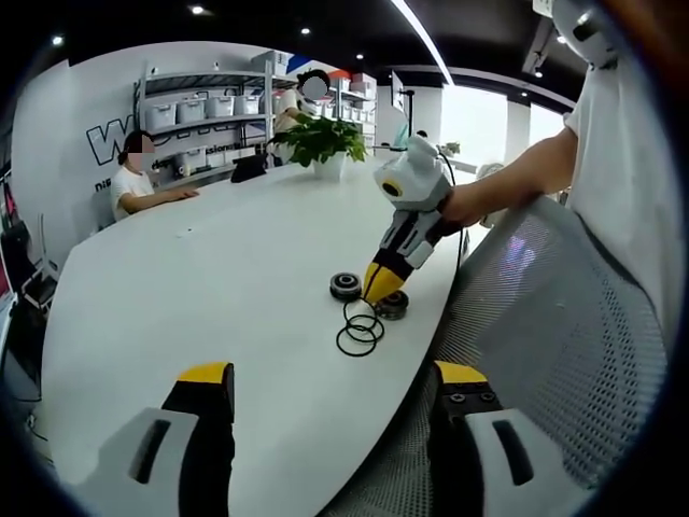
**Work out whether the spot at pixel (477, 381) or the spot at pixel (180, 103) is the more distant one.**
the spot at pixel (180, 103)

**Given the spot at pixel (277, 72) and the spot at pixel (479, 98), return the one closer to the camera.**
the spot at pixel (277, 72)

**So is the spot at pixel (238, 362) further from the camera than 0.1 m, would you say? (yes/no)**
yes

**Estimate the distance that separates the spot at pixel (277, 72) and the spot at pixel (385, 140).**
around 3.26 m

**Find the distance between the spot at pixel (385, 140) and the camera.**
around 4.70 m

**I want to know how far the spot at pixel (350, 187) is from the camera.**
around 0.84 m

